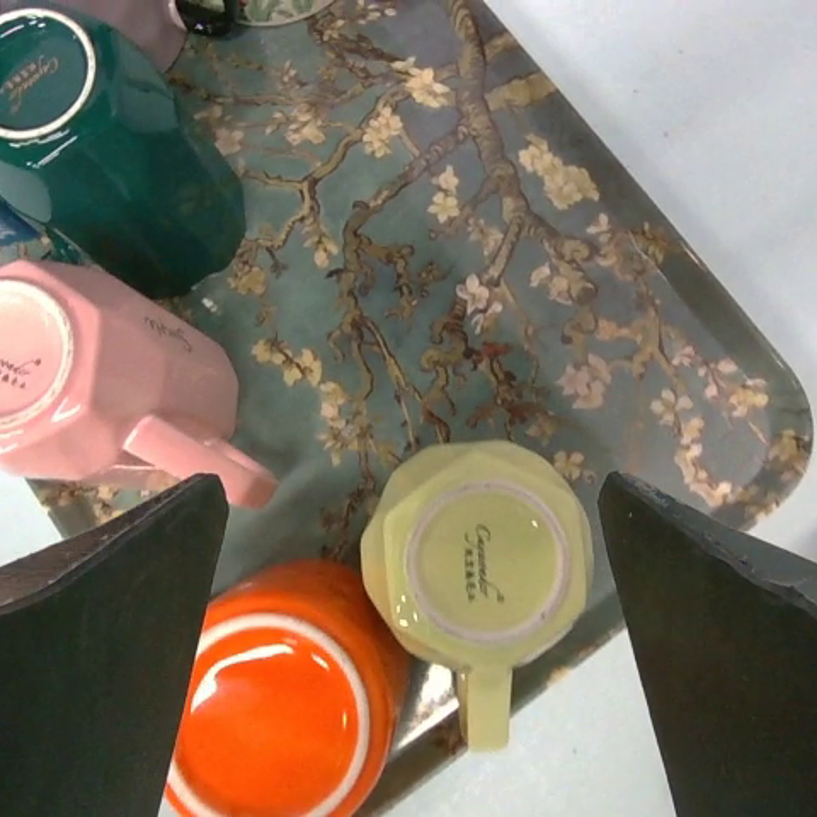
Query: For a person standing opposite the camera and facing it, which side of the orange mug seen at (300, 671) is the yellow mug seen at (479, 560) on from their point of view, left or right?
1: right 2: left
Result: 2
Query: If the pink mug seen at (62, 373) were shoved to the left across the picture, would it head toward the edge or the middle?
1: the middle 2: the edge
Result: 2
Query: Which side of the yellow mug seen at (479, 560) needs a block so the teal mug seen at (70, 135) can't slide sideways into it, right or left, from the camera's view?
1: left 2: right
Result: 1
Query: As the camera sees it, on which side, right or left, is the pink mug seen at (62, 373) free to be touched without a sideways swipe also catching the orange mug seen at (300, 671)?
1: left 2: right
Result: 1
Query: If the teal mug seen at (70, 135) gets towed away from the middle of the image, which side goes first, right or left?
1: left 2: right
Result: 1
